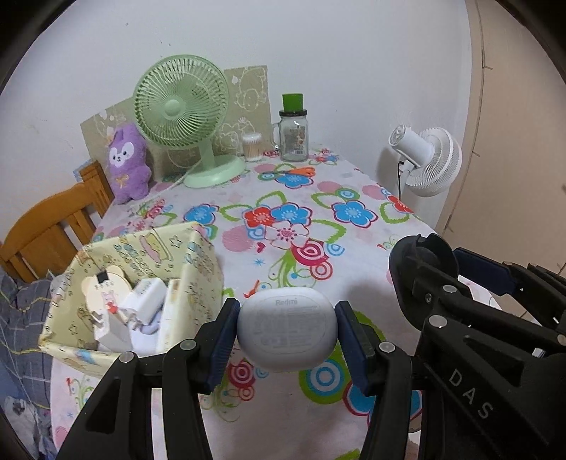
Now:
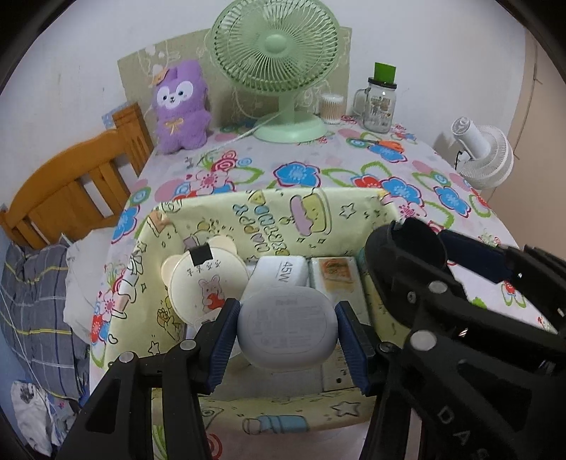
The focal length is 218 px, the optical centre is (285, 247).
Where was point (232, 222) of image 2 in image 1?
[117, 256]
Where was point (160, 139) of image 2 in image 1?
[114, 192]
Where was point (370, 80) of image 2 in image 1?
[280, 113]
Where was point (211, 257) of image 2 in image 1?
[108, 279]
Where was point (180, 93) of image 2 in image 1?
[125, 153]
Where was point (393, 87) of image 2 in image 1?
[303, 113]
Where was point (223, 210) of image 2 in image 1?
[110, 248]
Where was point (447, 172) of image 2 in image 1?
[361, 185]
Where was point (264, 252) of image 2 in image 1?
[142, 276]
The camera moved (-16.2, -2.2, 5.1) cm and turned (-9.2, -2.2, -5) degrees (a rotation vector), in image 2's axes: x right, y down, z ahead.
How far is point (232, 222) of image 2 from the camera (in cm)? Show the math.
Match in image 1: (117, 256)
Lens distortion: too large to triangulate
Estimated depth ≈ 17.2 cm
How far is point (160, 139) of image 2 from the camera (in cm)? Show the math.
Match in image 1: (114, 192)
Lens distortion: too large to triangulate
Estimated depth ≈ 39.6 cm
